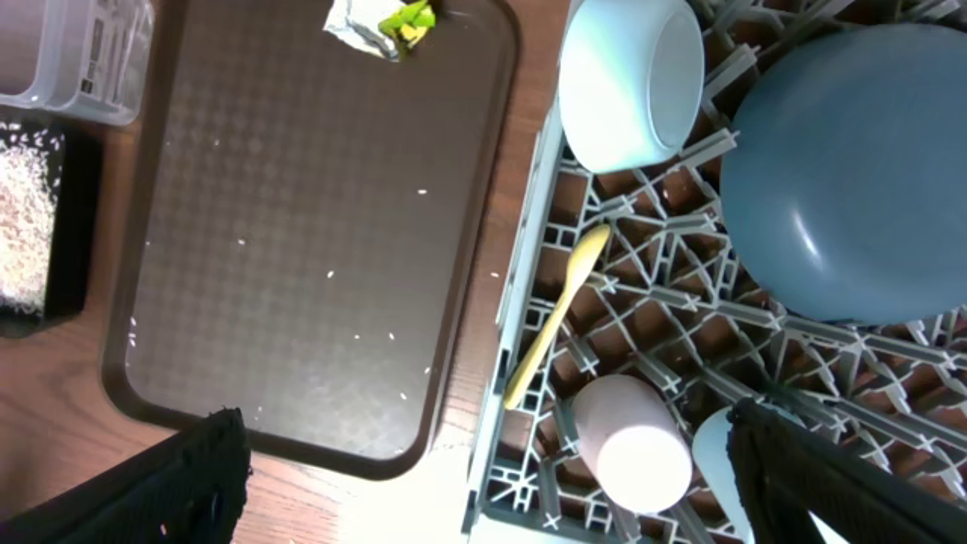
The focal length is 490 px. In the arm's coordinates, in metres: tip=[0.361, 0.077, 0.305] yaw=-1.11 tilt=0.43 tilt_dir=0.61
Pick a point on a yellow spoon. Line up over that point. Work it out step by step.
Yellow spoon: pixel (590, 248)
Spot straight below the gripper: (503, 324)
Offset right in the picture ~ 0.062 m
Offset up in the picture ~ 0.051 m
Picture right, in the arm's axes = (cos(yaw), sin(yaw)) = (cos(-1.11), sin(-1.11)) = (0.445, -0.896)
Picture up, in the arm's axes = (-sin(yaw), cos(yaw)) = (0.896, 0.445)
Move = offset right * picture right + offset up * picture up = 0.062 * (0.445, -0.896) + 0.051 * (0.896, 0.445) = (0.073, -0.033) m
New position = tip + move = (0.361, 0.077) + (0.073, -0.033) = (0.434, 0.044) m
Length of the move = sqrt(0.073**2 + (-0.033)**2) = 0.080 m
Lined up before the move (within 0.02 m)? 0.080 >= 0.02, so no
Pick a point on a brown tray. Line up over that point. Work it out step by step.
Brown tray: pixel (321, 145)
Spot straight below the gripper: (503, 324)
Offset right in the picture ~ -0.157 m
Offset up in the picture ~ 0.138 m
Picture right, in the arm's axes = (cos(yaw), sin(yaw)) = (cos(-1.11), sin(-1.11)) = (0.445, -0.896)
Picture up, in the arm's axes = (-sin(yaw), cos(yaw)) = (0.896, 0.445)
Move = offset right * picture right + offset up * picture up = -0.157 * (0.445, -0.896) + 0.138 * (0.896, 0.445) = (0.054, 0.202) m
New position = tip + move = (0.361, 0.077) + (0.054, 0.202) = (0.415, 0.279) m
Length of the move = sqrt(0.054**2 + 0.202**2) = 0.209 m
Lined up before the move (within 0.02 m)? 0.209 >= 0.02, so no
